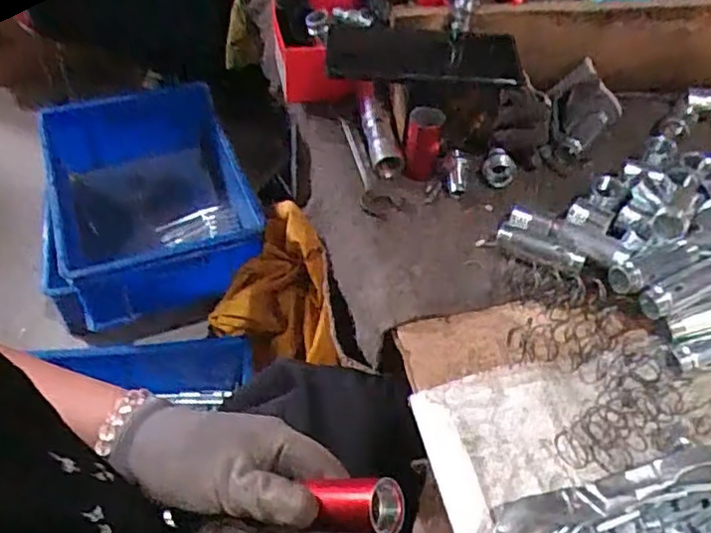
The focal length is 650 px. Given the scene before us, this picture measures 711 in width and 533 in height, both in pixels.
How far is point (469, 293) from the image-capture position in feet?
1.682

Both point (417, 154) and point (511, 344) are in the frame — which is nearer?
point (511, 344)

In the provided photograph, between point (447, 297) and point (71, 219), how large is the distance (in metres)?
0.828

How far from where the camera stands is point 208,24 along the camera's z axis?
4.066 feet

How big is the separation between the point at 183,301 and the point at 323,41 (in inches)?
23.06

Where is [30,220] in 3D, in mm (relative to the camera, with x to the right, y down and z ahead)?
(-621, -88, 1243)

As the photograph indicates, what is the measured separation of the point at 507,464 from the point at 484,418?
0.033m

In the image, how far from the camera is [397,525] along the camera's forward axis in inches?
13.41

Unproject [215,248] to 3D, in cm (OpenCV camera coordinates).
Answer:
(-22.7, -3.0, 105.6)

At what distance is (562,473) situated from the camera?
1.380 feet

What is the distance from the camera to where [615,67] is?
69.9 cm

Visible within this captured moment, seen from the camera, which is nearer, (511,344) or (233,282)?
(511,344)

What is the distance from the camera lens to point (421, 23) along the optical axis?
586 mm

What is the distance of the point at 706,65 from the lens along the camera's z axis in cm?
70.4

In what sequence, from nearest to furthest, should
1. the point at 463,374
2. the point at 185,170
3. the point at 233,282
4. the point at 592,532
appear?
the point at 592,532 < the point at 463,374 < the point at 233,282 < the point at 185,170

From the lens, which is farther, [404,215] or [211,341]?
[211,341]

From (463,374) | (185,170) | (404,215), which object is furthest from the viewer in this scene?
(185,170)

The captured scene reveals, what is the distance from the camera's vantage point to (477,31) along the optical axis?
57.3 cm

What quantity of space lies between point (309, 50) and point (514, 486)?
416 millimetres

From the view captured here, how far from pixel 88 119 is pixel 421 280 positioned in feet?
2.974

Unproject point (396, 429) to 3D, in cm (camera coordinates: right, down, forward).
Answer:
(3.6, 14.3, 57.1)

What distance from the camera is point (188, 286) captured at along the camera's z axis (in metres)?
1.055

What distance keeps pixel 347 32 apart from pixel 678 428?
0.428m
